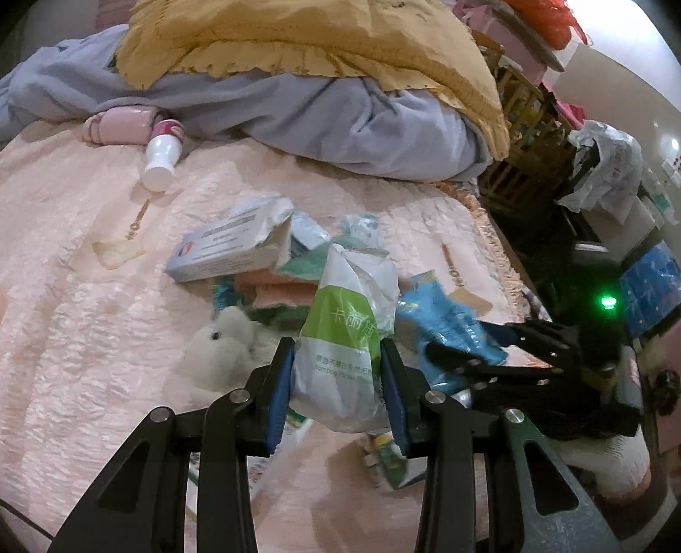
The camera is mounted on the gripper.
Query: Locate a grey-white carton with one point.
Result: x=235, y=249
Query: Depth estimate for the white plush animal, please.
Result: 5.6 in
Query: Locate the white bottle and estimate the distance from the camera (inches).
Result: x=162, y=156, 9.6 in
